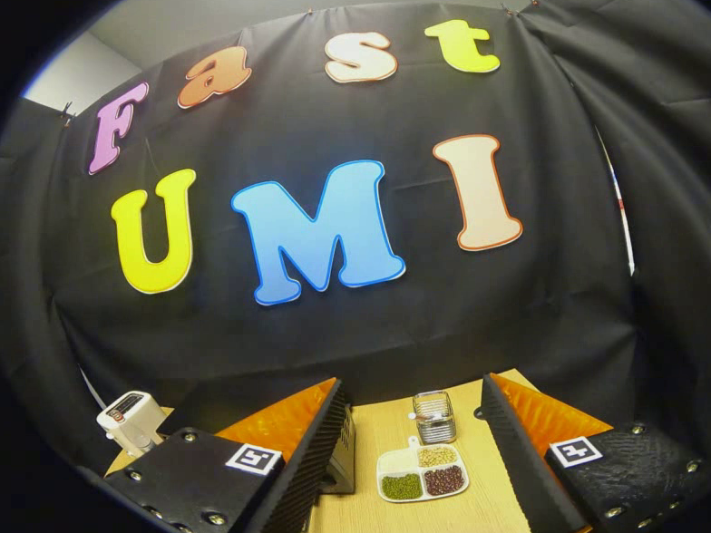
<question>What distance separates the surface at [214, 138] from the divided dish at [423, 474] in mm?</question>
<answer>roughly 910 millimeters</answer>
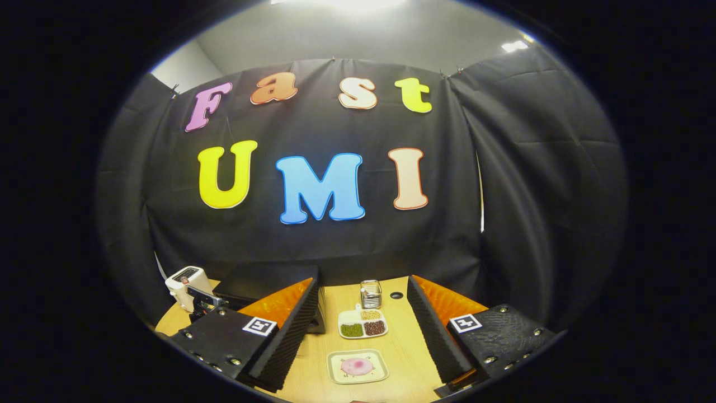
<question>What distance separates the surface at [219, 225] from the surface at [341, 289] in mm?</question>
<answer>roughly 624 millimeters</answer>
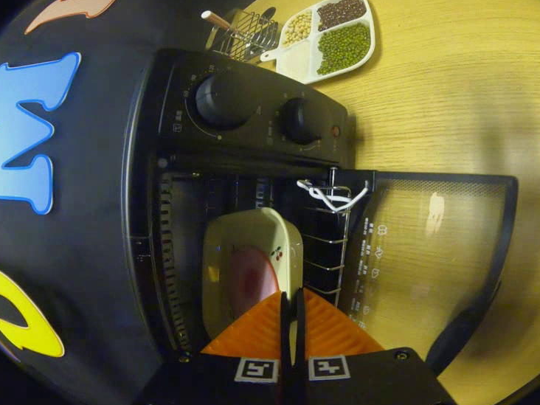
<question>What distance separates the surface at [390, 109] from the oven at [227, 147] in mm?</question>
<answer>roughly 164 millimeters</answer>
